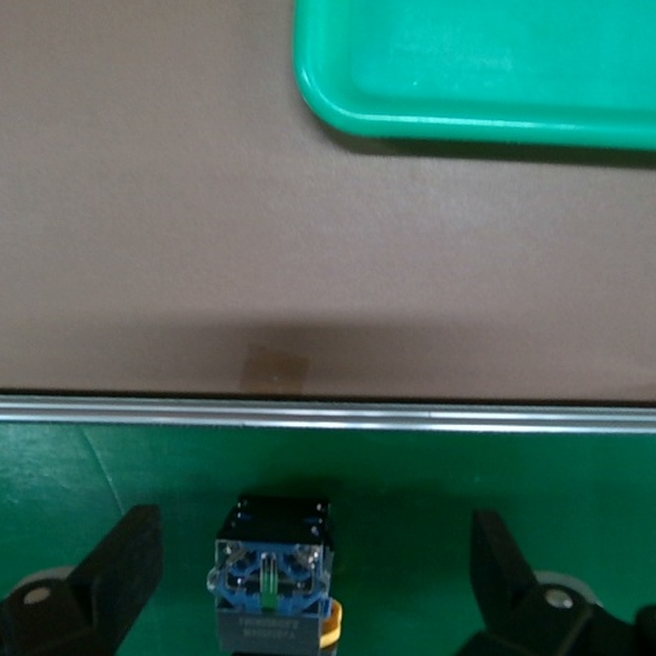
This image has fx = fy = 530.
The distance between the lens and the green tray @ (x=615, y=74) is 226 millimeters.
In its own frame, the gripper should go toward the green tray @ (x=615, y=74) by 123 millimeters right and 162 millimeters up.
